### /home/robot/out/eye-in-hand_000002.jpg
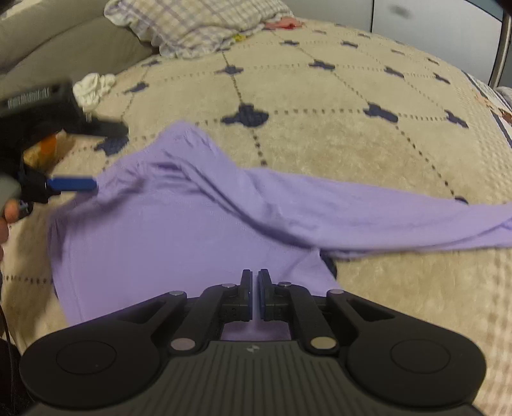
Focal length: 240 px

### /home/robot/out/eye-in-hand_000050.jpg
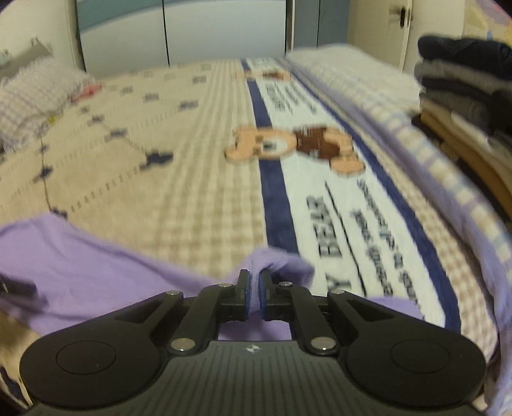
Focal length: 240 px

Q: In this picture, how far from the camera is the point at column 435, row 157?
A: 0.294 m or so.
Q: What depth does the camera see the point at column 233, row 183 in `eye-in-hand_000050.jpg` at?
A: Its depth is about 0.338 m.
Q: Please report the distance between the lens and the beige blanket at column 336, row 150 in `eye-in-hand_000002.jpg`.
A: About 0.253 m.
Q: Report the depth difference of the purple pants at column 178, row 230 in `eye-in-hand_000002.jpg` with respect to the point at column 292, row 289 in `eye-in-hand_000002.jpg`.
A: I'd say 0.098 m.
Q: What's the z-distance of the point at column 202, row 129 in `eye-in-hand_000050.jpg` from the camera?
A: I'd estimate 0.471 m.
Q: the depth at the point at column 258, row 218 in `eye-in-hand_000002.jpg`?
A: I'd say 0.193 m.
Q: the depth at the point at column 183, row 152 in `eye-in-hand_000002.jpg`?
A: About 0.244 m.
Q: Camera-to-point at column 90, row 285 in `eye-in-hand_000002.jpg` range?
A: Roughly 0.169 m.
